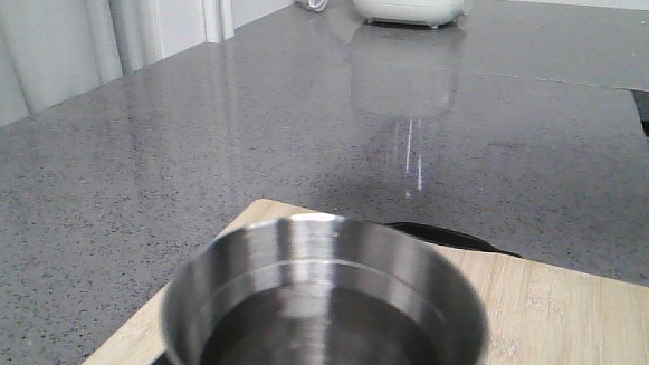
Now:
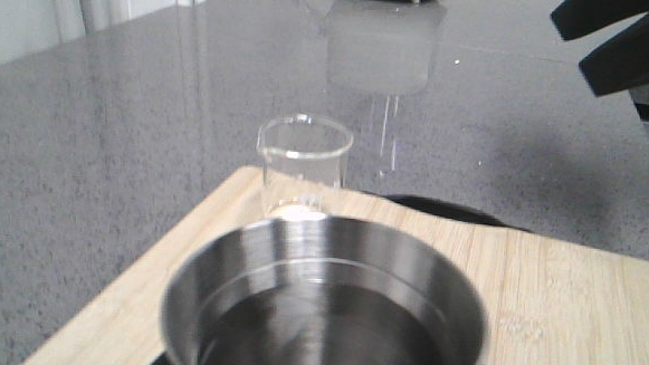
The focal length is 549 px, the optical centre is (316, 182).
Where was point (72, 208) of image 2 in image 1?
[108, 240]
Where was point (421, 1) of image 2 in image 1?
[439, 27]
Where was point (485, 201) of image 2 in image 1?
[482, 226]
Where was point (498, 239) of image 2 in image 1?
[486, 263]
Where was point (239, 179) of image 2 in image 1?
[254, 210]
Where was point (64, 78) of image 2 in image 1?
[103, 119]
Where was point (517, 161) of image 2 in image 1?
[517, 186]
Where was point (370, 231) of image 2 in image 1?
moved
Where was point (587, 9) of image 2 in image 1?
moved
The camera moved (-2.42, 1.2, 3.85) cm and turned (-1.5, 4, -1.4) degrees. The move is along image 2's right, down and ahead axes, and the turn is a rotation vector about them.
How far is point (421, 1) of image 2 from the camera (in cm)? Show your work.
In image 1: (439, 27)
Lens distortion: small
With the camera's turn undone = (439, 27) rotated by (1.5, -4, 1.4) degrees = (404, 16)
Disparity in x = 404 - 421 = -17 px
Pixels from centre = 404 - 316 = 88 px
Depth = (focal length * move right - pixels from centre * move ahead) / disparity = (549 * (-2.42) - 88 * 3.85) / (-17) = (-1328.58 - 338.8) / (-17) = -1667.38 / (-17) = 98.1 cm
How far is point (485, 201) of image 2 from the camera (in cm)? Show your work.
In image 1: (482, 226)
Lens distortion: small
With the camera's turn undone = (482, 226) rotated by (1.5, -4, 1.4) degrees = (440, 214)
Disparity in x = 440 - 485 = -45 px
Pixels from centre = 440 - 316 = 124 px
Depth = (focal length * move right - pixels from centre * move ahead) / disparity = (549 * (-2.42) - 124 * 3.85) / (-45) = (-1328.58 - 477.4) / (-45) = -1805.98 / (-45) = 40.1 cm
